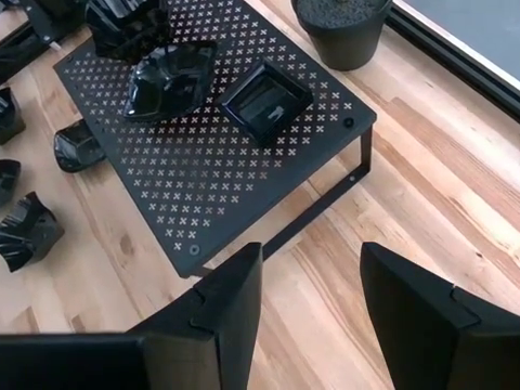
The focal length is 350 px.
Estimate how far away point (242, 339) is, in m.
0.076
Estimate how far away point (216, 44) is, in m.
0.338
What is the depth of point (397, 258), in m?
0.092
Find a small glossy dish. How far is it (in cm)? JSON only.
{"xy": [27, 233], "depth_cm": 47.4}
